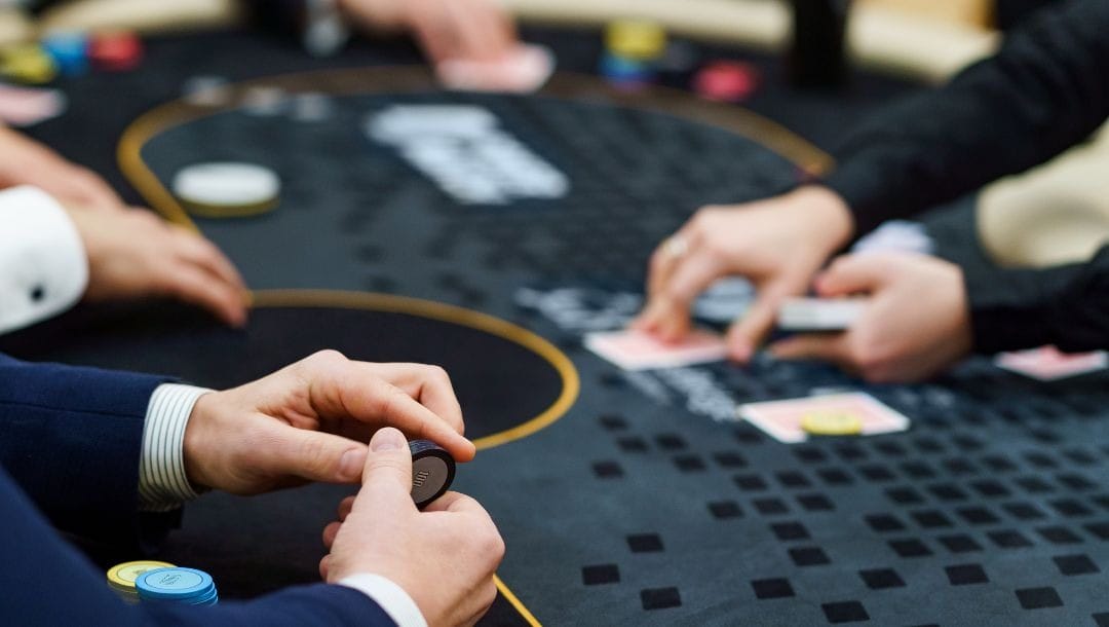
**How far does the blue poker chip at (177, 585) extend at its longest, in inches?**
about 1.5 inches

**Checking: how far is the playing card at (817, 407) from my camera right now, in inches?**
about 51.5 inches

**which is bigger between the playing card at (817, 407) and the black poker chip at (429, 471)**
the playing card

